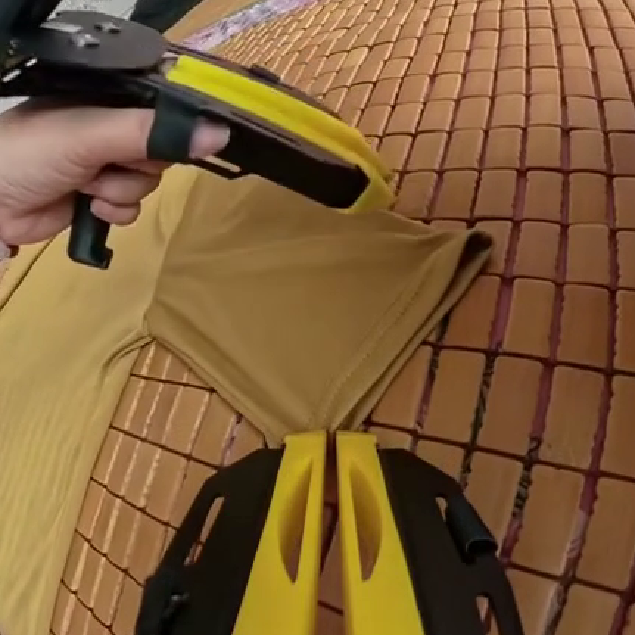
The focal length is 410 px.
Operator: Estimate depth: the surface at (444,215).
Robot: 0.231 metres
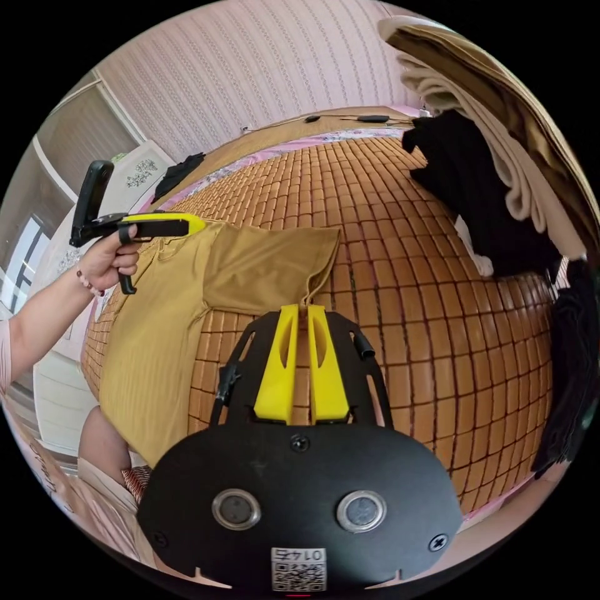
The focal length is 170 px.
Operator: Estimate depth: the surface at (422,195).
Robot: 0.234 metres
